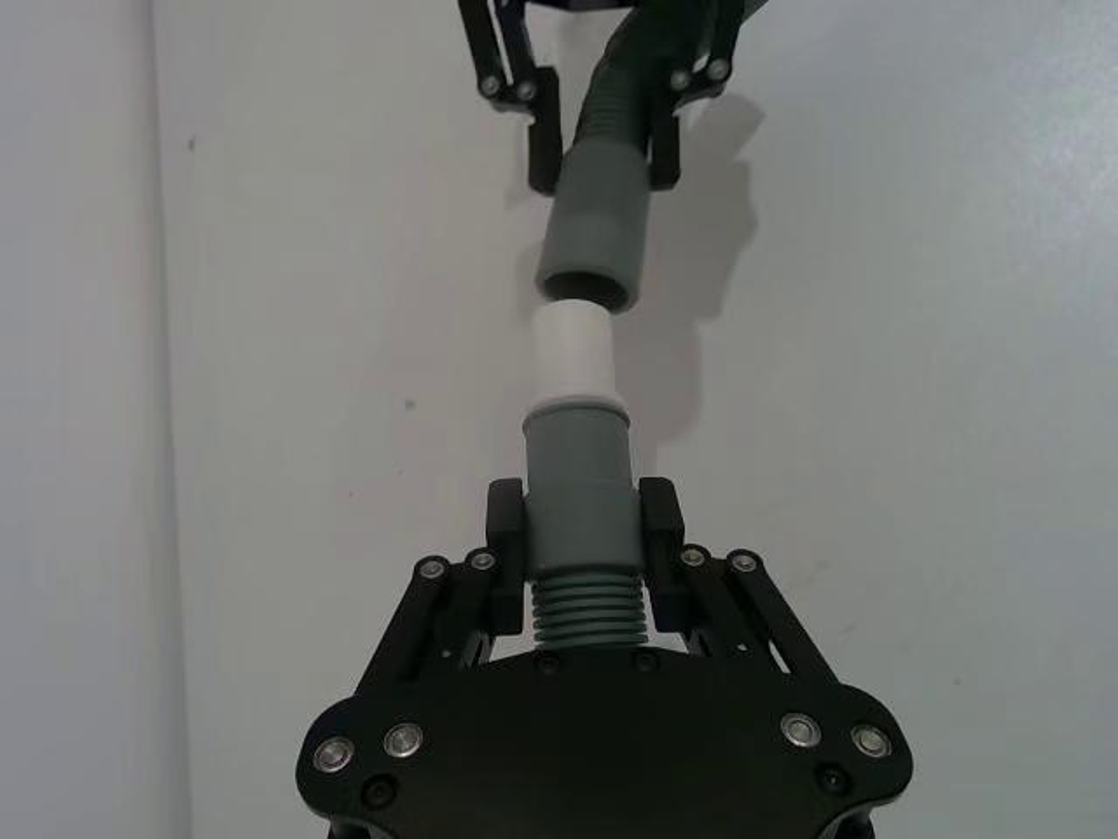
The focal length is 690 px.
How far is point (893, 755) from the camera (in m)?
0.089
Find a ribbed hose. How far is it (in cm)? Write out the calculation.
Location: (584, 607)
Opposite edges: (533, 611), (641, 606)
Apparent size = √((641 - 533)² + (611 - 606)²) = 108 px
True size ≈ 2.2 cm
Distance = focal length × true size / apparent size = 690 × 2.2 / 108 = 14.1 cm
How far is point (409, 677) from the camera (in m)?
0.113
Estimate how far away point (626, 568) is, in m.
0.138
